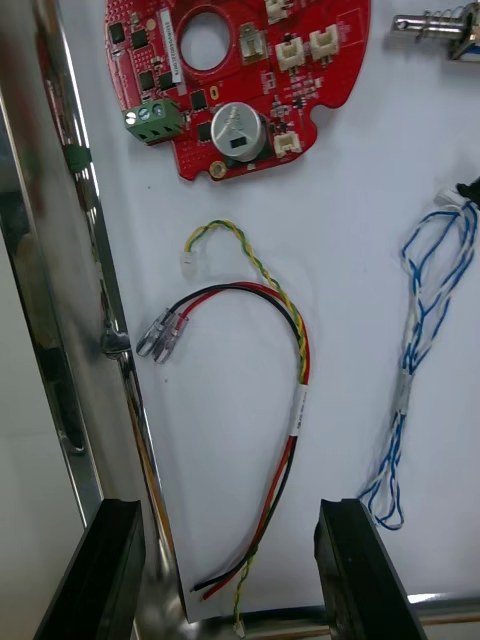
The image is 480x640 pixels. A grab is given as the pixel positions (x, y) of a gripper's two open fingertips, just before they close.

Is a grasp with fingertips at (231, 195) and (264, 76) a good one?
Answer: Yes

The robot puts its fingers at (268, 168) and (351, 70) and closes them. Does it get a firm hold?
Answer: No

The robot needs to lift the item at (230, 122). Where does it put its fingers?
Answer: [[210, 183], [283, 91]]

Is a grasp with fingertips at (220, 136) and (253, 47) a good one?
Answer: No

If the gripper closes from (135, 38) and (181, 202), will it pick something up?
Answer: Yes

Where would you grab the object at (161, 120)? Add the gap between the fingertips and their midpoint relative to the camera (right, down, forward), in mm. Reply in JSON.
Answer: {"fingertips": [[144, 77], [173, 168]], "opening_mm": 32, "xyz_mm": [-26, -70, 140]}

